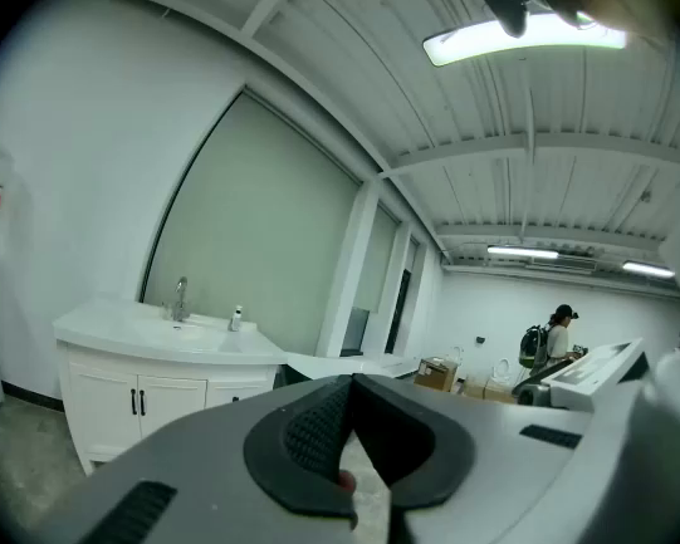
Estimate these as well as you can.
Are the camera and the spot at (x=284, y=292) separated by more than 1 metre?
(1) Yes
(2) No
(1) Yes
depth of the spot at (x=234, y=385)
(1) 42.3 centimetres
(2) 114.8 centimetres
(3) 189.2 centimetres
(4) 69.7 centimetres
(4) 69.7 centimetres
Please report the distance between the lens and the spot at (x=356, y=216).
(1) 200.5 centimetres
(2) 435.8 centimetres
(1) 200.5 centimetres
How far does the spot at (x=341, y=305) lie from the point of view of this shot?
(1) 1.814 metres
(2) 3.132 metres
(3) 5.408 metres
(1) 1.814 metres
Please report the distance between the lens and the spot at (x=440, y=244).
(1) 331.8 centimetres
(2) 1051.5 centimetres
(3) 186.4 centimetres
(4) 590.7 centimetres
(1) 331.8 centimetres
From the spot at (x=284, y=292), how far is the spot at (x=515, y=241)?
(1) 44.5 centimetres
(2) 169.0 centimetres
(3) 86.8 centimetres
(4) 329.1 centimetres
(4) 329.1 centimetres
